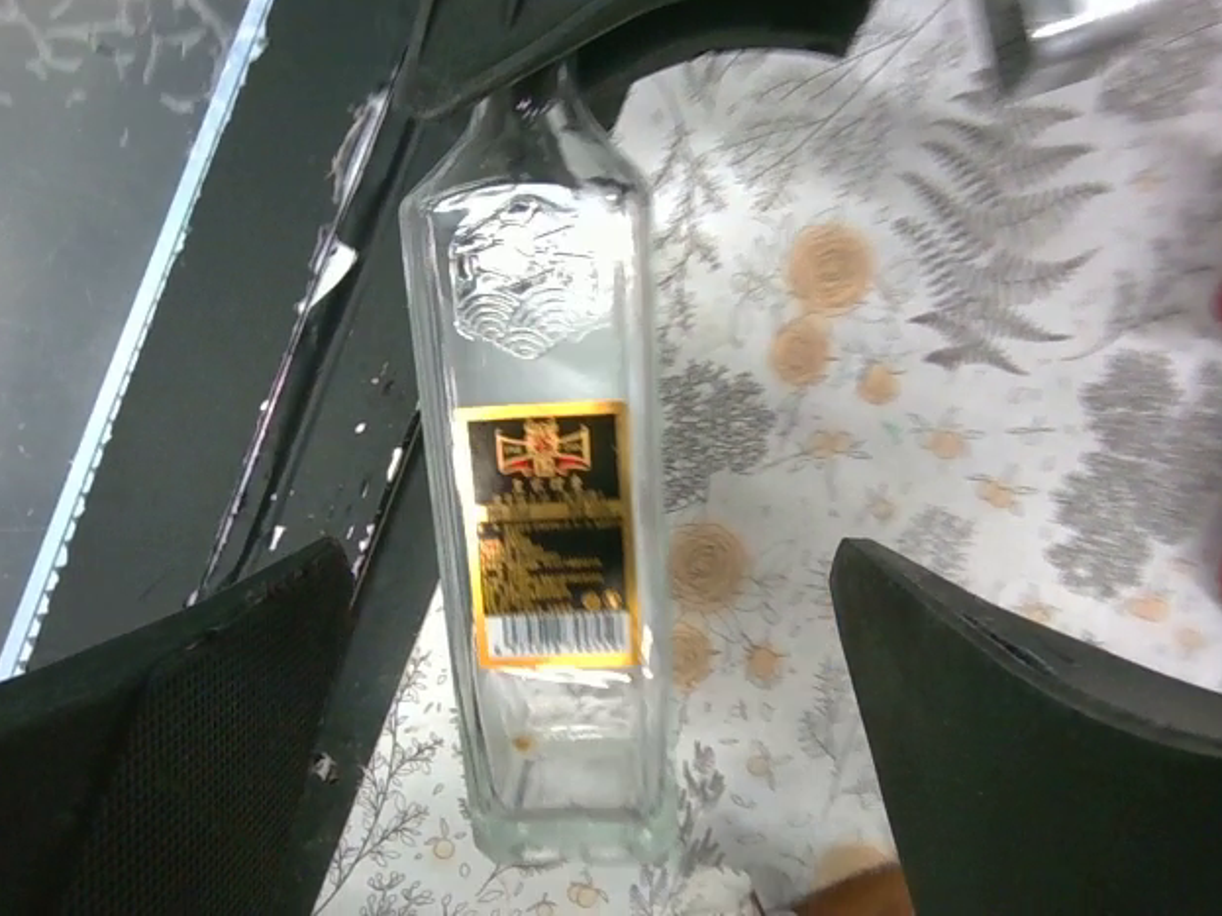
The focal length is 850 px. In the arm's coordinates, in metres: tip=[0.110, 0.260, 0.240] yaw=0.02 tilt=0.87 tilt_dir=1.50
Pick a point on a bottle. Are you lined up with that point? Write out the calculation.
Bottle: at (530, 208)
Spot straight below the gripper: (573, 527)
Error right in the image ≈ -0.009 m
Error up in the image ≈ 0.078 m
Image right, in the arm's axes = (cos(yaw), sin(yaw)) = (cos(0.02), sin(0.02)) = (1.000, 0.020)
Image up, in the arm's axes = (-sin(yaw), cos(yaw)) = (-0.020, 1.000)
Move = error right × image right + error up × image up = -0.009 × (1.000, 0.020) + 0.078 × (-0.020, 1.000) = (-0.011, 0.078) m
Target = tip + move = (0.110, 0.260) + (-0.011, 0.078) = (0.099, 0.338) m
Length of the move = √((-0.011)² + 0.078²) = 0.079 m
Lined up (within 0.02 m)? 0.079 ≥ 0.02, so no
